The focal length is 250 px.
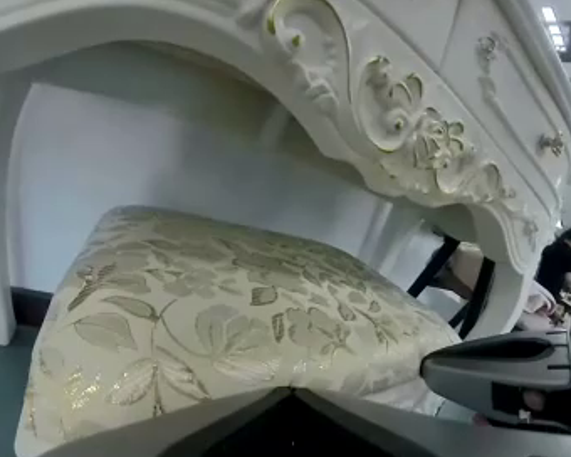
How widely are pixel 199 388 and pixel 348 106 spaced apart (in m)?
0.157

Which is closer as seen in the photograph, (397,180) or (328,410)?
(328,410)

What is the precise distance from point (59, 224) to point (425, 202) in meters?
0.614

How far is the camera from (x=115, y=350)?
0.311 ft

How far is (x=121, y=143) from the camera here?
0.433m

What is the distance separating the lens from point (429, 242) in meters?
0.734

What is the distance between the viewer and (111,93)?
0.392m

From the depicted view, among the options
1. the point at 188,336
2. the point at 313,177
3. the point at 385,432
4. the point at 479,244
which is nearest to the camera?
the point at 385,432

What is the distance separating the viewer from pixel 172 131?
1.519 feet

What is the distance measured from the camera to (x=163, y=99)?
0.433m

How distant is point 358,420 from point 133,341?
0.331 ft

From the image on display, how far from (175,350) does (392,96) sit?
178 mm

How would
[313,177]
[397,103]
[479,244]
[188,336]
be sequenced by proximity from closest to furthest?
[188,336] → [397,103] → [479,244] → [313,177]

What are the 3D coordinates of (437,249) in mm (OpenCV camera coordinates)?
(430, 50, 652)

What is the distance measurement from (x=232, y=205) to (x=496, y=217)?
0.481m

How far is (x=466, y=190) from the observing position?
0.639 ft

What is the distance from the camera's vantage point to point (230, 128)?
19.80 inches

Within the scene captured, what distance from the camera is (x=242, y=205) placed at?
573mm

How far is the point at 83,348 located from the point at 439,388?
0.210 metres

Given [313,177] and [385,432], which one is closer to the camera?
[385,432]

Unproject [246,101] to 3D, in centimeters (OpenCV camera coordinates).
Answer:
(-7.8, -25.5, 49.0)

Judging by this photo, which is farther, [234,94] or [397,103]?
[234,94]

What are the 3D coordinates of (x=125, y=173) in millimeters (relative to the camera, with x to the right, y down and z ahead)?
(-311, -113, 453)
